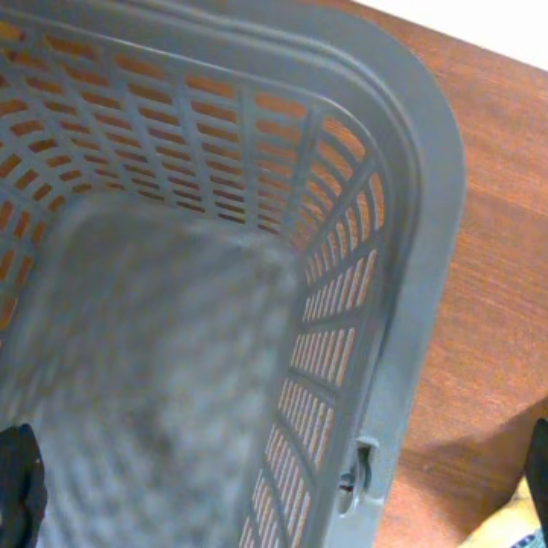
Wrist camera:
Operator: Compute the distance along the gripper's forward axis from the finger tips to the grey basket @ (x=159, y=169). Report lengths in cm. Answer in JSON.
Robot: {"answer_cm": 28.3}
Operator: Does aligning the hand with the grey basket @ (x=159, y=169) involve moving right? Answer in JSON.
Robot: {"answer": false}
